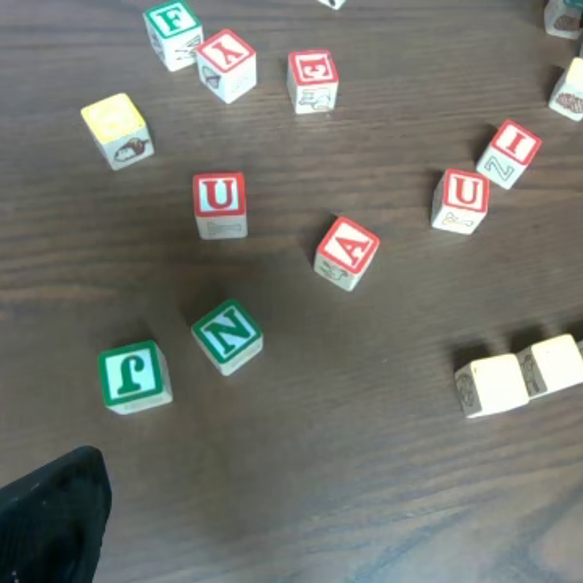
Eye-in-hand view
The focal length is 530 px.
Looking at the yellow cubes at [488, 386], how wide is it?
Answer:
3.8 centimetres
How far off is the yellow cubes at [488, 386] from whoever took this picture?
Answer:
Somewhere near 30.0 centimetres.
